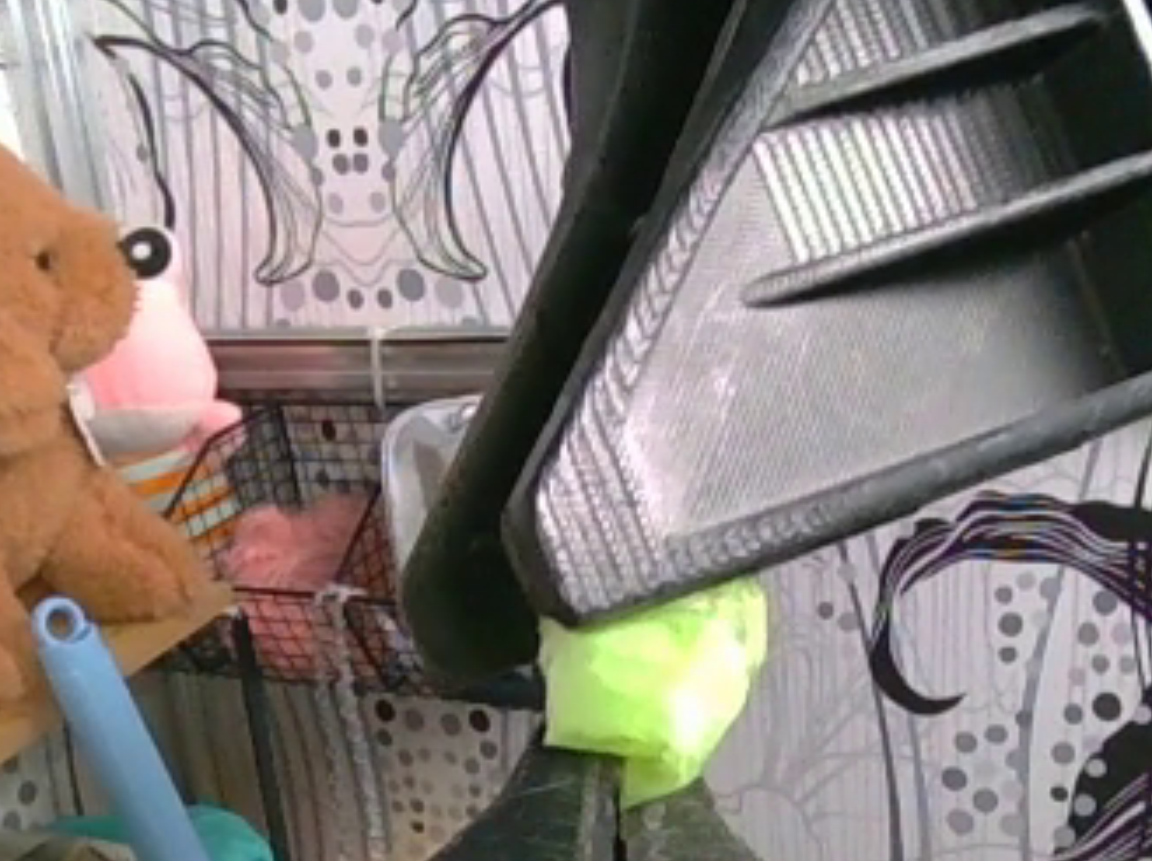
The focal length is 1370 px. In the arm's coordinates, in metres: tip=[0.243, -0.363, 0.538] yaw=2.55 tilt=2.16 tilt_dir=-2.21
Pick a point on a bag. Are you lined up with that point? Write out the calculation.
Bag: pixel (653, 680)
Going straight down, the gripper lands at: (617, 726)
Offset right in the picture ~ 0.004 m
Offset up in the picture ~ -0.020 m (measured parallel to the ground, though from here the point appears above the landing spot)
Picture right, in the arm's axes = (cos(yaw), sin(yaw)) = (cos(2.55), sin(2.55)) = (-0.830, 0.558)
Picture up, in the arm's axes = (-sin(yaw), cos(yaw)) = (-0.558, -0.830)
Move = offset right * picture right + offset up * picture up = 0.004 * (-0.830, 0.558) + (-0.020) * (-0.558, -0.830) = (0.008, 0.019) m
New position = tip + move = (0.243, -0.363) + (0.008, 0.019) = (0.251, -0.344) m
Distance to move = sqrt(0.008**2 + 0.019**2) = 0.021 m
Lined up (within 0.02 m)? 0.021 >= 0.02, so no
